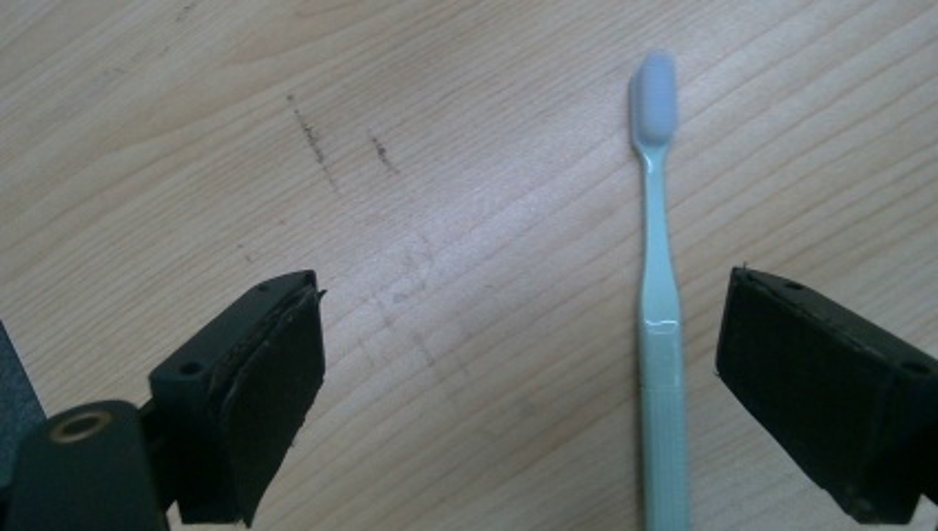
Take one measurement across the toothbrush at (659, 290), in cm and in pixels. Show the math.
Physical size ≈ 1.1 cm
Edge pixels: (641, 292), (678, 290)
Apparent size = √((678 − 641)² + (292 − 290)²) = 37 px
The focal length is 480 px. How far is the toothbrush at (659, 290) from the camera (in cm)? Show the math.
Depth = focal length × physical size ÷ apparent size = 480 × 1.1 ÷ 37 = 14.3 cm
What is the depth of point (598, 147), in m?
0.160
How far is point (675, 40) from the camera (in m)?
0.158
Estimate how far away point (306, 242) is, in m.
0.175
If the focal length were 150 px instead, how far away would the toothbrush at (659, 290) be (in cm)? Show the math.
Depth = focal length × physical size ÷ apparent size = 150 × 1.1 ÷ 37 = 4.5 cm
